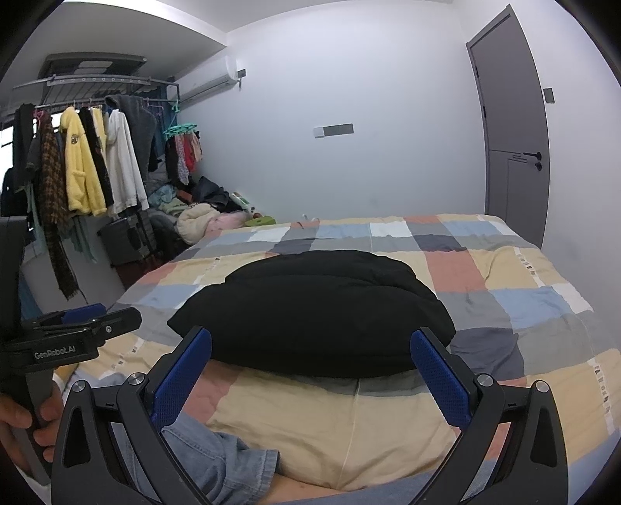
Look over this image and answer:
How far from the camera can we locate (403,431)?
0.930 ft

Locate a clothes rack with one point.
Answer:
(115, 80)

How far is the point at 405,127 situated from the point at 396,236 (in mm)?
1321

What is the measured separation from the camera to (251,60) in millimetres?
1637

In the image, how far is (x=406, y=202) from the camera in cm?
195.8

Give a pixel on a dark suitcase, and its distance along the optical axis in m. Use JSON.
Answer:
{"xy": [124, 241], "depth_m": 1.631}

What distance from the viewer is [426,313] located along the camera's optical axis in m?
0.369

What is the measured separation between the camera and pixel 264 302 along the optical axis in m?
0.438

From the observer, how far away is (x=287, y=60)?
62.60 inches

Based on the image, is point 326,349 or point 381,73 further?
point 381,73

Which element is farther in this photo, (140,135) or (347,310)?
(140,135)

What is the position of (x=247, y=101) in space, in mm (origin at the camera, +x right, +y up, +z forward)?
(-569, 1494, 1835)

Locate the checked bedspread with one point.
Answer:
[524,295]

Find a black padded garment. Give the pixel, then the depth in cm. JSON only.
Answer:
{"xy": [314, 311], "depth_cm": 40.2}

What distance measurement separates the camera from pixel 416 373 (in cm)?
37.7

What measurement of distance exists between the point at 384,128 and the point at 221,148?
155.6cm

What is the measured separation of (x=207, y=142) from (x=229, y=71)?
2.565ft

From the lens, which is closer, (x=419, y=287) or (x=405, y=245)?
(x=419, y=287)

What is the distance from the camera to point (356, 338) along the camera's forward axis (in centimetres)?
36.6

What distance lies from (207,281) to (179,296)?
12.5 centimetres

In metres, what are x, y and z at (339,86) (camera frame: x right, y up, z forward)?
(0.263, 1.484, 1.631)

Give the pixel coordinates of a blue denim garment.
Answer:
(210,455)
